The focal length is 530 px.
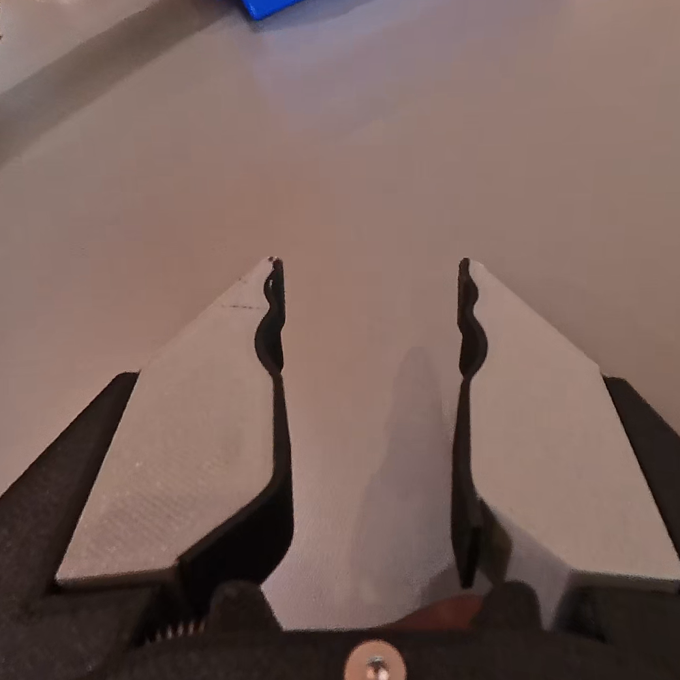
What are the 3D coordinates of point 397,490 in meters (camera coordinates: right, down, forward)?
(0.020, 0.051, 0.184)

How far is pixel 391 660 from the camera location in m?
0.053

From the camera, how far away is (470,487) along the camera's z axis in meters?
0.073

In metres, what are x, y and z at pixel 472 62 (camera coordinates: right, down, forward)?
(0.078, -0.163, 0.294)

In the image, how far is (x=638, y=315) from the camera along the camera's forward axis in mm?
188

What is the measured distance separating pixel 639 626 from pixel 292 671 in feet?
0.123

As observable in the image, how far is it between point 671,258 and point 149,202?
10.70 inches

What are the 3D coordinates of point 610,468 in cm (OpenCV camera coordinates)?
(3.9, 1.8, 7.5)

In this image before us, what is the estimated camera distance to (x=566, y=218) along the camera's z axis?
0.220 metres

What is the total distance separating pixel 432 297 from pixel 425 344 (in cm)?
2.3

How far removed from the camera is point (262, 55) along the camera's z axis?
14.40 inches

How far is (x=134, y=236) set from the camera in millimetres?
298

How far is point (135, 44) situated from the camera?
43.3cm

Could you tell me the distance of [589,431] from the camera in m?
0.080

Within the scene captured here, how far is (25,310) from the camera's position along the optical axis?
0.291 metres

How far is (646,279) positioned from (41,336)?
0.926 ft

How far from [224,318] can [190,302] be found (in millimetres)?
159

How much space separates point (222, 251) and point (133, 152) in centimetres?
12.9
